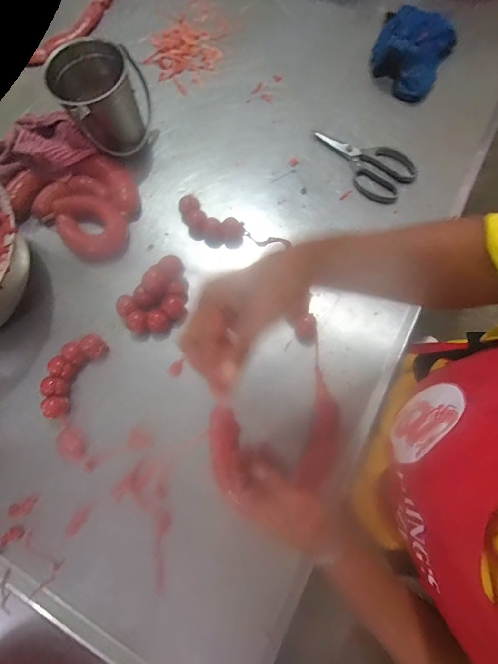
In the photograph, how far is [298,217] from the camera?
58.7 cm

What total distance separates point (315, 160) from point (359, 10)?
16.16 inches

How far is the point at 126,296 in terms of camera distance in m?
0.530

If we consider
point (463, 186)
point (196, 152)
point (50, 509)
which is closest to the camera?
point (50, 509)

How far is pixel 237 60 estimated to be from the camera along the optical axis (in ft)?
2.150

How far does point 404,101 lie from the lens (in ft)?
2.104

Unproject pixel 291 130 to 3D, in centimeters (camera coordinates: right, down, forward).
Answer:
(7.9, -37.7, 61.3)

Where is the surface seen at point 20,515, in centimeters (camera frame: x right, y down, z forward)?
(-33.5, 26.9, 48.2)

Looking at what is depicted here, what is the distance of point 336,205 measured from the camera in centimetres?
58.4

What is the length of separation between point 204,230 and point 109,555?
0.508 meters

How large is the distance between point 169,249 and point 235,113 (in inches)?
12.08

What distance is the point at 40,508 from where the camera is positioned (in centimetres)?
48.3

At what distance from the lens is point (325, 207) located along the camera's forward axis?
0.586m

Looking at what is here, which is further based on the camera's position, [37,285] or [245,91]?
[245,91]

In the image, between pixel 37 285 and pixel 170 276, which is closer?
pixel 170 276

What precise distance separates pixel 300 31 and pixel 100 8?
17.39 inches

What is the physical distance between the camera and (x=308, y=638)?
130.6cm

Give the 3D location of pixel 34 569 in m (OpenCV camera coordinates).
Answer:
(-0.300, 0.334, 0.460)

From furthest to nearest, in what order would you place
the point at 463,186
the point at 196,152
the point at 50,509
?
the point at 196,152 → the point at 463,186 → the point at 50,509

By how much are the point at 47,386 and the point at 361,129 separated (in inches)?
27.98

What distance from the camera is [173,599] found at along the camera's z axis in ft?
1.445

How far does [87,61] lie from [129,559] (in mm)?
772

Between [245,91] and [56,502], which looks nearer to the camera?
[56,502]
